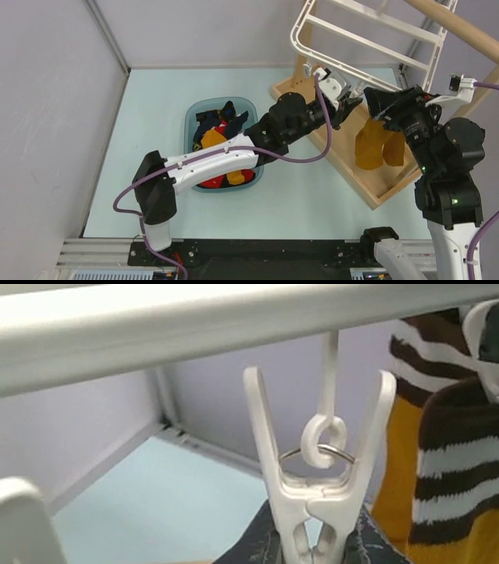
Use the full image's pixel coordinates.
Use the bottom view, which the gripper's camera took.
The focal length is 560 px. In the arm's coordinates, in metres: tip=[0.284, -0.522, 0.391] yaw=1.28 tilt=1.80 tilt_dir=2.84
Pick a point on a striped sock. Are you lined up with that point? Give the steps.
Striped sock: at (467, 479)
Where the gripper would land if lowered vertically: (314, 512)
Gap right in the picture ≈ 0.040 m
Gap up in the picture ≈ 0.003 m
Picture right, in the arm's axes = (cos(yaw), sin(yaw)) = (cos(1.28), sin(1.28)) = (0.287, 0.958)
Picture up, in the arm's axes = (-sin(yaw), cos(yaw)) = (-0.958, 0.287)
Move = gap right · picture right + gap up · picture up = 0.040 · (0.287, 0.958) + 0.003 · (-0.958, 0.287) = (0.009, 0.039) m
Target = tip + move = (0.284, -0.522) + (0.009, 0.039) = (0.293, -0.483) m
Distance to move = √(0.009² + 0.039²) = 0.040 m
Lined up (within 0.02 m)? 0.040 ≥ 0.02, so no
